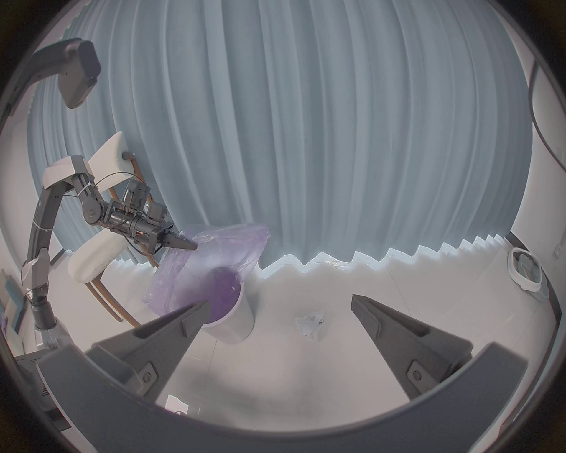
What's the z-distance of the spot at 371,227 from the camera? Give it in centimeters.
around 65.4 centimeters
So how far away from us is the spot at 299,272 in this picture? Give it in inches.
around 30.1 inches
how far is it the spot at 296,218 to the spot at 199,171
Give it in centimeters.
around 44.9 centimeters
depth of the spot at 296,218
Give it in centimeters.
around 65.9 centimeters
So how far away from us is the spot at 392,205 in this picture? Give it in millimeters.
around 568 millimeters
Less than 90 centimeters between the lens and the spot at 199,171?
yes
